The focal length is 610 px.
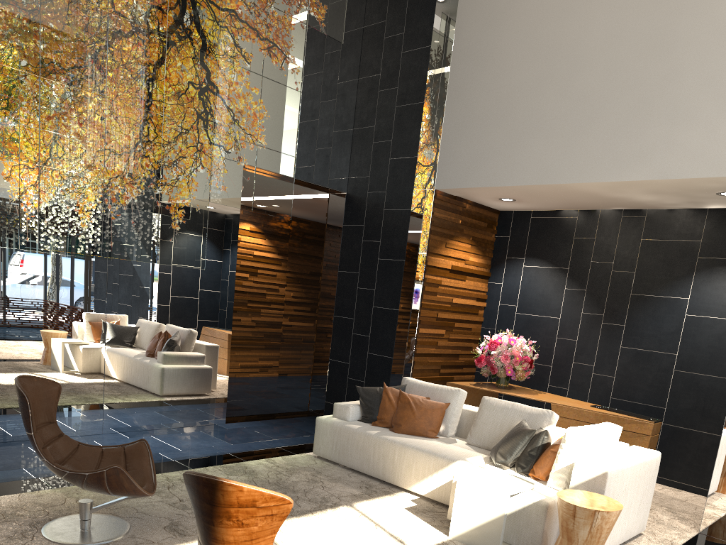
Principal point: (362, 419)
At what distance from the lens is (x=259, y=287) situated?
10.4 metres

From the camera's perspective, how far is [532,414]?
16.5 feet

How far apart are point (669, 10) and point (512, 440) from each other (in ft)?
12.1

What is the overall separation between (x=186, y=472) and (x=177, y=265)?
3364 millimetres

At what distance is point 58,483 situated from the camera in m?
4.49

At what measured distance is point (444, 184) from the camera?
6522 mm

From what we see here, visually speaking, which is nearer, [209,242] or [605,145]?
[605,145]

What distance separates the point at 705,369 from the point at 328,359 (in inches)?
169

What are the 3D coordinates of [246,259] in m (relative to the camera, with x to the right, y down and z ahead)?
(-1.93, -2.65, 10.11)

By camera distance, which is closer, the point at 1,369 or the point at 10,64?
the point at 10,64

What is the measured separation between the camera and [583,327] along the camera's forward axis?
6897 mm

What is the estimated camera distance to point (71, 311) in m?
5.49

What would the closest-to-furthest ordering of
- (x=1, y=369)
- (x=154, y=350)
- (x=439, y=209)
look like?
(x=1, y=369) → (x=154, y=350) → (x=439, y=209)

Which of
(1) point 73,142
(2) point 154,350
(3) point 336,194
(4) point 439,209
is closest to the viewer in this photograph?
(1) point 73,142

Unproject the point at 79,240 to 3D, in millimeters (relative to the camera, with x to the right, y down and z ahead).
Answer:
(-2102, -1324, 4536)

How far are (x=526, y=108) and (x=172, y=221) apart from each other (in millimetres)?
3485

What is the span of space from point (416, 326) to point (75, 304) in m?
3.49

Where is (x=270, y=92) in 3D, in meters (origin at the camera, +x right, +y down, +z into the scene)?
(-0.82, -2.89, 5.42)

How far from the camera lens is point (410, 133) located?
6.78 meters

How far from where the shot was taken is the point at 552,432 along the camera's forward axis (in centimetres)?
499

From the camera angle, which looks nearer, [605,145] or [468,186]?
[605,145]

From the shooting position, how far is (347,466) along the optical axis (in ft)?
18.5

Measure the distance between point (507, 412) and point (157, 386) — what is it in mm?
3514
